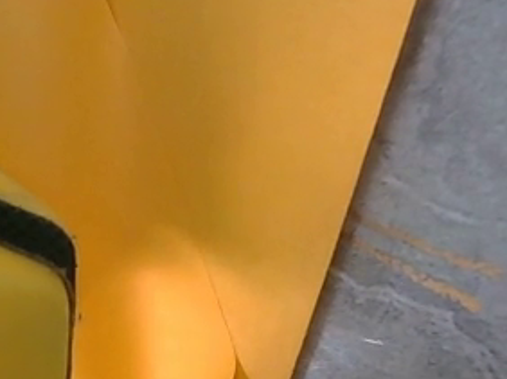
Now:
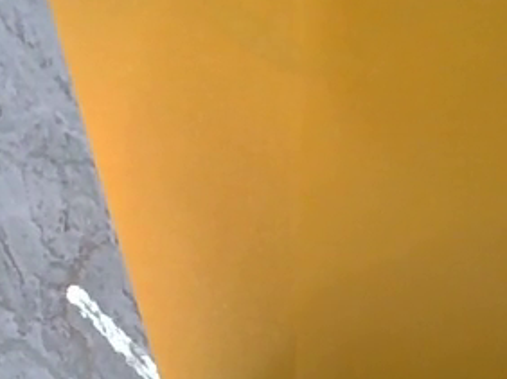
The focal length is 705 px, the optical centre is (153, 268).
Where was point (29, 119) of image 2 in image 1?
out of view
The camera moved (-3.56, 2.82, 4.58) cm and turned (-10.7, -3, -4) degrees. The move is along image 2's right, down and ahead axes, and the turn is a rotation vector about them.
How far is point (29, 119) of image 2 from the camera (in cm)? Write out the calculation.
In image 1: out of view, so can't triangulate
Depth ≈ 11.8 cm
